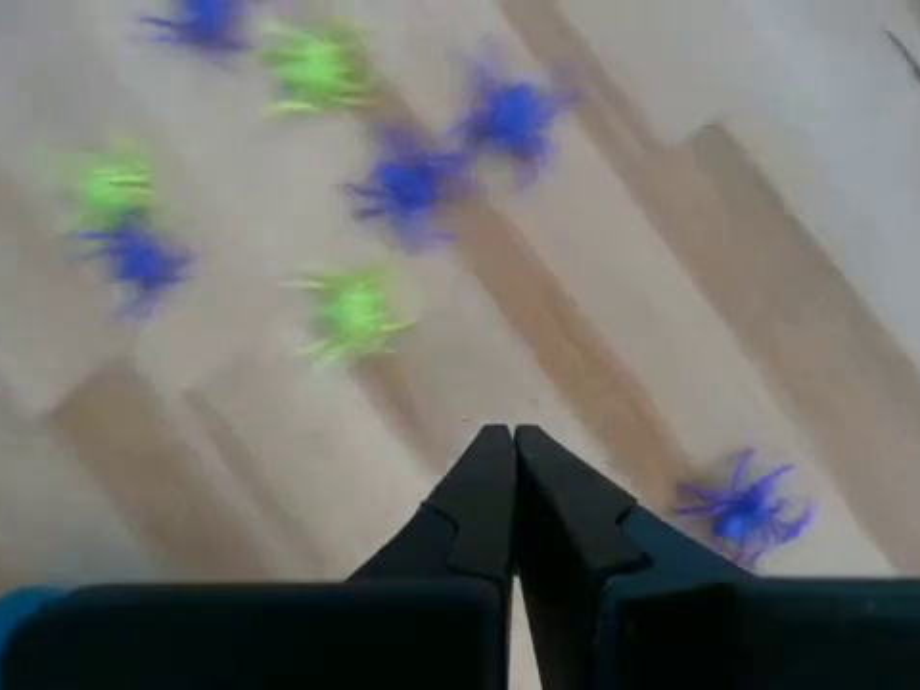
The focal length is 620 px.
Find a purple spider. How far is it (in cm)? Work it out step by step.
Location: (418, 175)
Edges: (393, 227), (428, 144)
Size in the image = √((428 − 393)² + (227 − 144)²) = 90 px
Physical size ≈ 2.3 cm
Distance from the camera = focal length × physical size ÷ size in the image = 620 × 2.3 ÷ 90 = 15.8 cm
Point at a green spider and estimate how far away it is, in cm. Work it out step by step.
Location: (313, 58)
Edges: (271, 68), (363, 68)
Size in the image = 363 − 271 = 92 px
Physical size ≈ 2.5 cm
Distance from the camera = focal length × physical size ÷ size in the image = 620 × 2.5 ÷ 92 = 16.8 cm
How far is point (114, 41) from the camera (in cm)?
16.8
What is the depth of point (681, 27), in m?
0.146
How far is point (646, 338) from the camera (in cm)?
15.9
